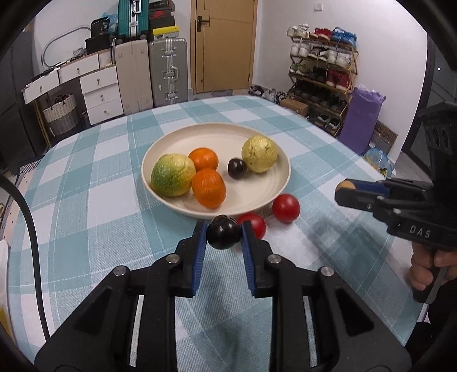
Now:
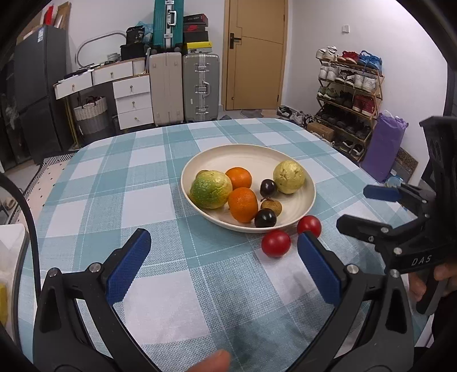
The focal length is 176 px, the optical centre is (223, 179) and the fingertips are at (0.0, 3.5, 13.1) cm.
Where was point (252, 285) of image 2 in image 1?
[227, 277]
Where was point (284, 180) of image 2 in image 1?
[254, 158]
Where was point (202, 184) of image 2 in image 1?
[161, 170]
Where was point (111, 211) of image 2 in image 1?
[78, 212]
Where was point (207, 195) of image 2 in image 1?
[167, 182]
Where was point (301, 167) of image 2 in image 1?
[273, 142]
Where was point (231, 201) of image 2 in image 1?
[194, 185]
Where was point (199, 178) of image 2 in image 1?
[158, 164]
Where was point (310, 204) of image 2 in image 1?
[285, 181]
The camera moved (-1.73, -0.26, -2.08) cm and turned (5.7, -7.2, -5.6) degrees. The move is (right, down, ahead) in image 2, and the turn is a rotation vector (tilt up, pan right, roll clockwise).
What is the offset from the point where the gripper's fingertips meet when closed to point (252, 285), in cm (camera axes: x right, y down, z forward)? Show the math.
Same point in image 1: (227, 277)
Lens distortion: too large to triangulate
Depth ≈ 15.1 cm
Right of the camera ≈ 2.8 cm
Down from the camera ≈ 10.5 cm
From the fingertips = (right, down, depth) − fingertips = (2.8, 10.5, 15.1) − (0.0, 3.5, 13.1) = (2.8, 7.0, 2.0) cm
If I closed now, would that point be between the fingertips? no
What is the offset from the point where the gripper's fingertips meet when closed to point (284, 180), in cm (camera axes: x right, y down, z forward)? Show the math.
Same point in image 1: (254, 158)
Lens distortion: small
Corrected for the turn = (254, 158) rotated by (-5.7, 7.2, 5.6) degrees = (278, 180)
Disparity in x = 278 − 284 = -6 px, too small to triangulate
Depth ≈ 23.1 cm
Right of the camera ≈ 8.3 cm
Down from the camera ≈ 0.1 cm
From the fingertips = (right, down, depth) − fingertips = (8.3, 0.1, 23.1) − (0.0, 3.5, 13.1) = (8.3, -3.4, 10.0) cm
If I closed now, would that point be between the fingertips? no
